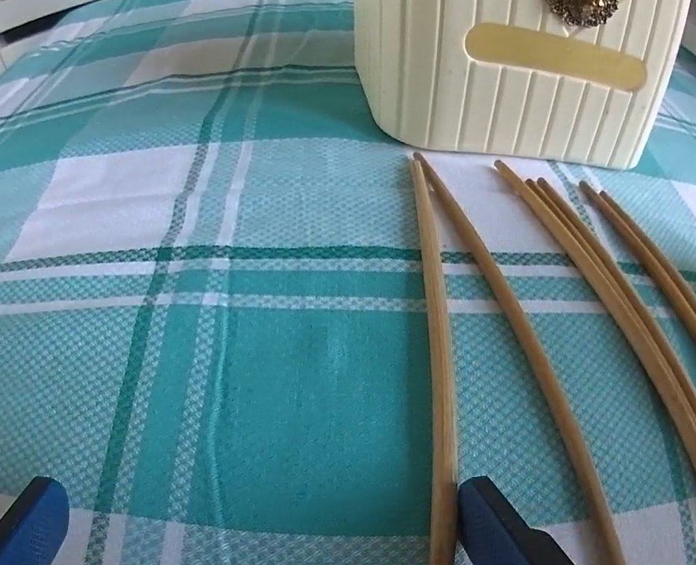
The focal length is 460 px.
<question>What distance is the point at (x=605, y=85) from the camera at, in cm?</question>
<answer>18.3 cm</answer>
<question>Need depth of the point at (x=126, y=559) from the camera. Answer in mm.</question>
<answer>92 mm</answer>
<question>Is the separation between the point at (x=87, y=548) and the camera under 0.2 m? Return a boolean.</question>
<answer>True</answer>
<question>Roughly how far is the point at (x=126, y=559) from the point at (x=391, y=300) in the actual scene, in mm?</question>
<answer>112 mm</answer>
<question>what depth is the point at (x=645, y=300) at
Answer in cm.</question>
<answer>16.1 cm</answer>
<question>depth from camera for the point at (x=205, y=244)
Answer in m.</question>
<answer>0.167 m</answer>
